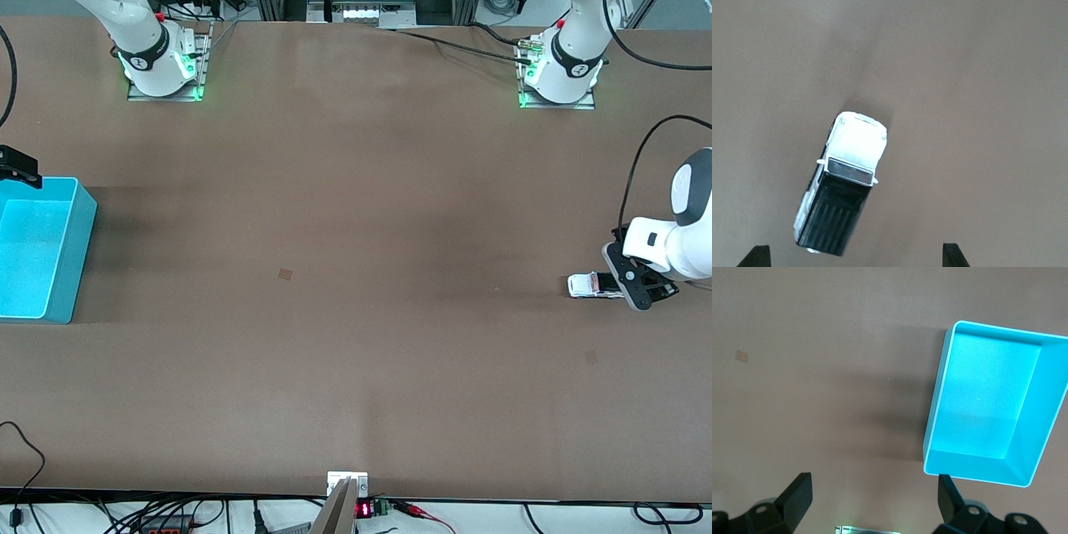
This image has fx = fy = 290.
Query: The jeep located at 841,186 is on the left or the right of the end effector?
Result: left
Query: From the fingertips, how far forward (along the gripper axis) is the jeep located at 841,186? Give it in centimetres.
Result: 8.7
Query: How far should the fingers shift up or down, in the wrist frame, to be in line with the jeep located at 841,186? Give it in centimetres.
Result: 1.5 up
